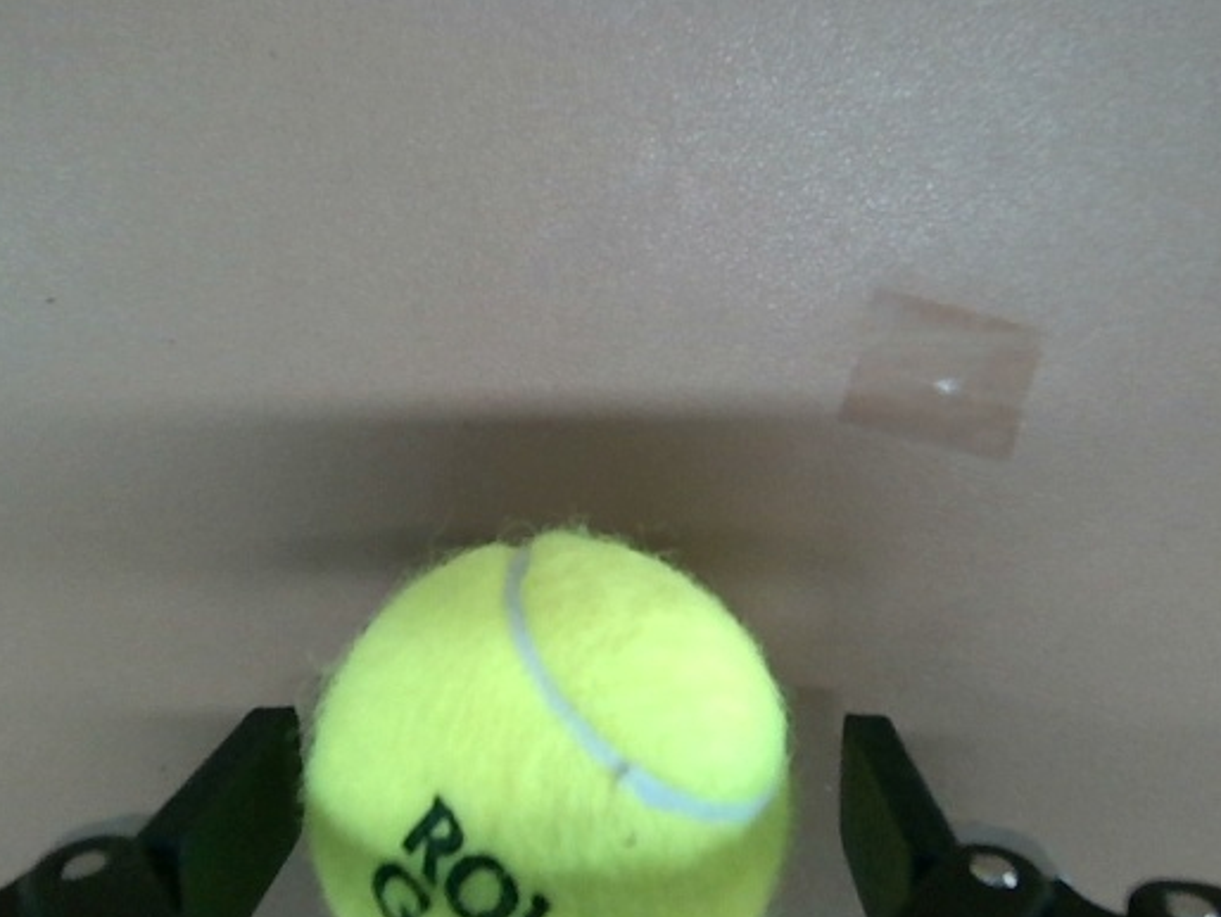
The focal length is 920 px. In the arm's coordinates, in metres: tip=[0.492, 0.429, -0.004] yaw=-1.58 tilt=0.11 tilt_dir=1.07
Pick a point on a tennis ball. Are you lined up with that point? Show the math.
Tennis ball: at (552, 759)
Where the gripper would land: (579, 737)
Offset right in the picture ≈ 0.006 m (measured in the arm's xy plane; from this camera angle, the point appears left of the landing spot)
Offset up in the picture ≈ 0.022 m (measured in the arm's xy plane; from this camera angle, the point appears below the landing spot)
Picture right, in the arm's axes = (cos(yaw), sin(yaw)) = (cos(-1.58), sin(-1.58)) = (-0.009, -1.000)
Picture up, in the arm's axes = (-sin(yaw), cos(yaw)) = (1.000, -0.009)
Move = offset right × picture right + offset up × picture up = 0.006 × (-0.009, -1.000) + 0.022 × (1.000, -0.009) = (0.022, -0.006) m
New position = tip + move = (0.492, 0.429) + (0.022, -0.006) = (0.514, 0.423) m
Distance to move = √(0.022² + (-0.006)²) = 0.023 m
Lined up (within 0.02 m)? 0.023 ≥ 0.02, so no
